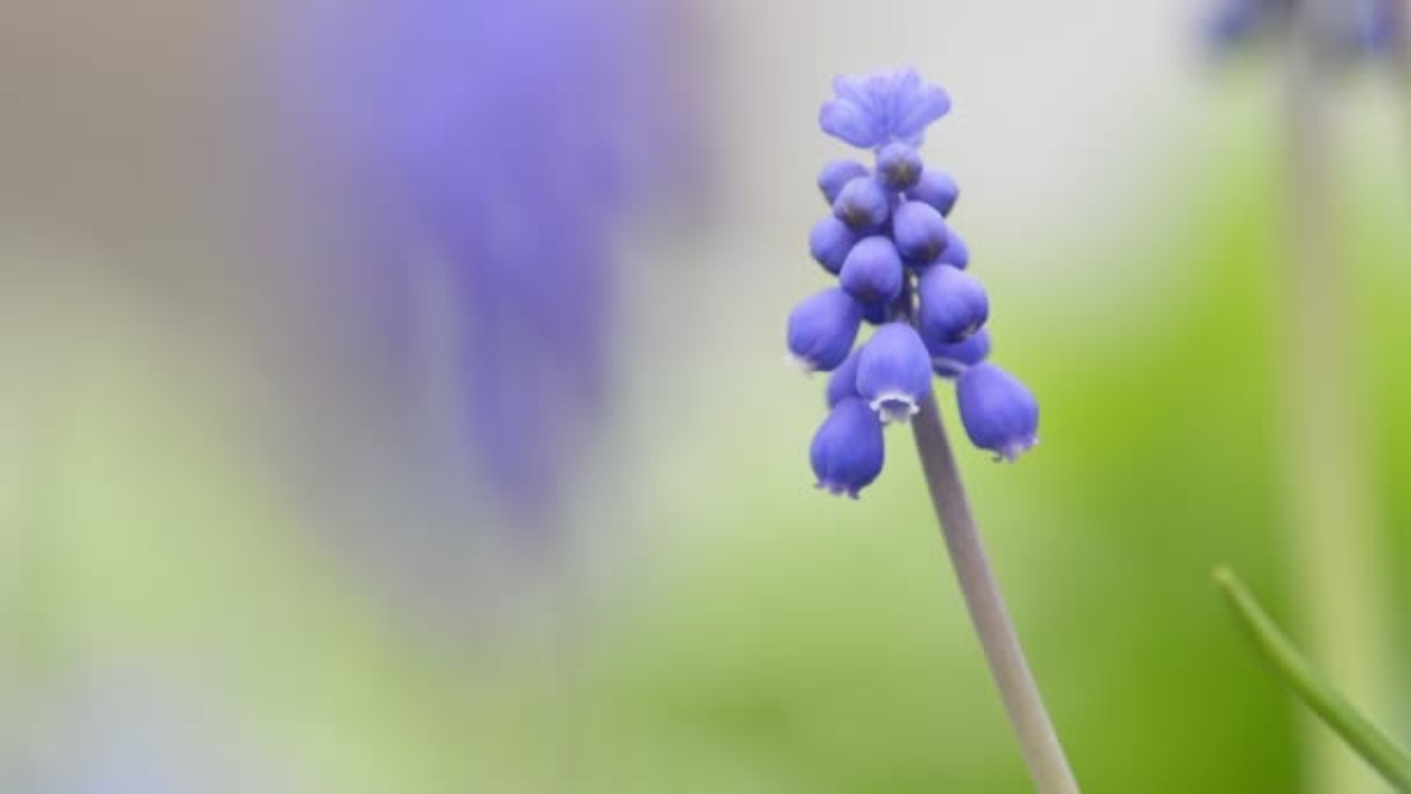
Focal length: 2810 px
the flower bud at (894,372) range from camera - 145 mm.
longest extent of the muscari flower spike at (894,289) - 21 mm.
